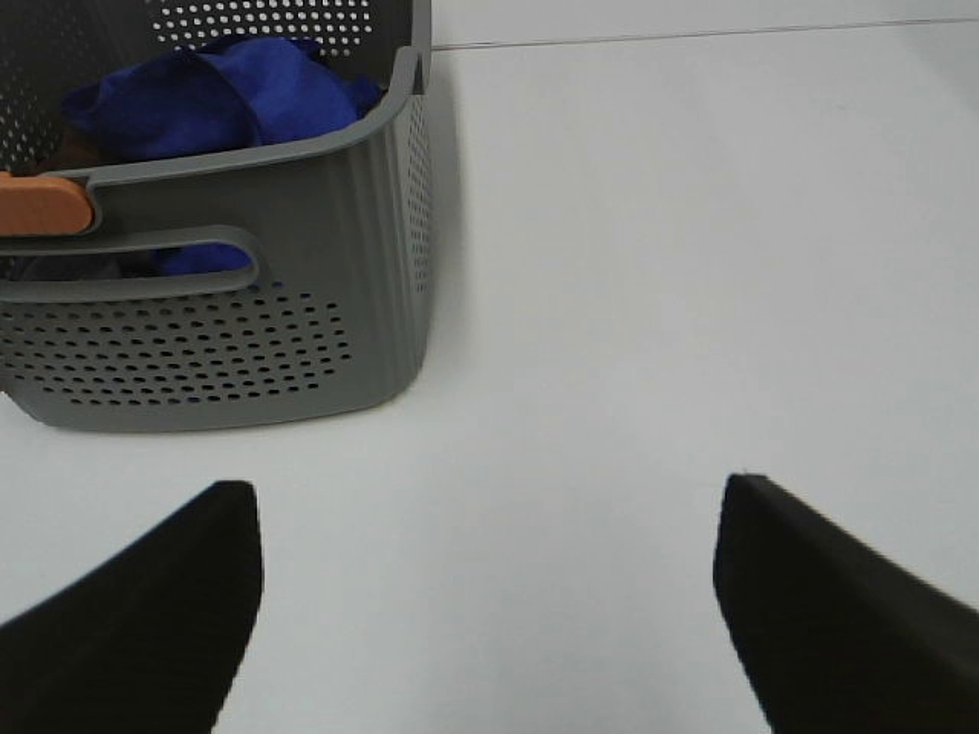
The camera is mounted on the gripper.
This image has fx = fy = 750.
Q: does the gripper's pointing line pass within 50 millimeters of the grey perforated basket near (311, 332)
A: no
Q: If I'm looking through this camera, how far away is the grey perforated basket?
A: 368 millimeters
